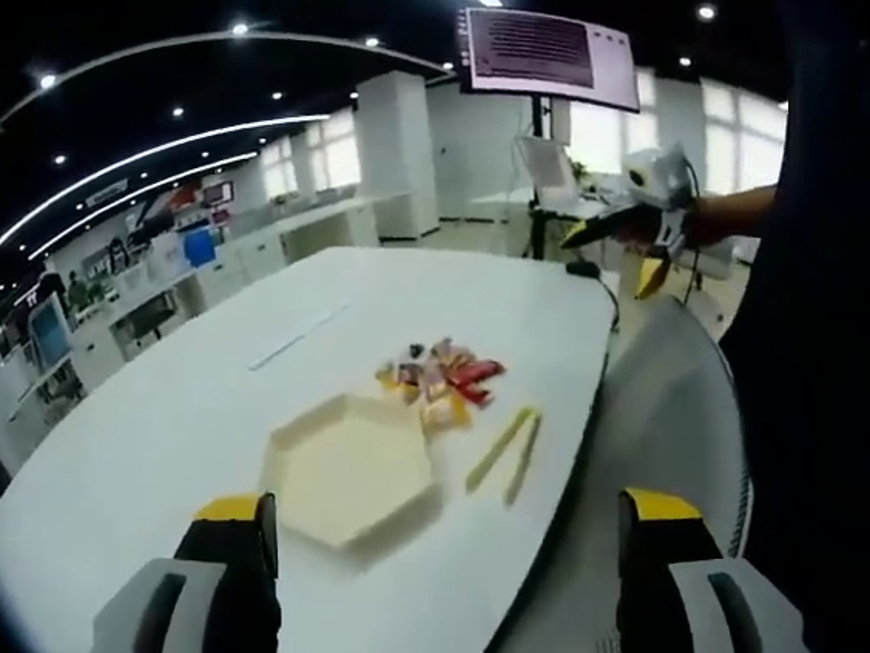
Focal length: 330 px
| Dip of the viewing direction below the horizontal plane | 28 deg |
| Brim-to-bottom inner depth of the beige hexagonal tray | 2.5 cm |
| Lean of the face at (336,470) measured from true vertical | 89 deg |
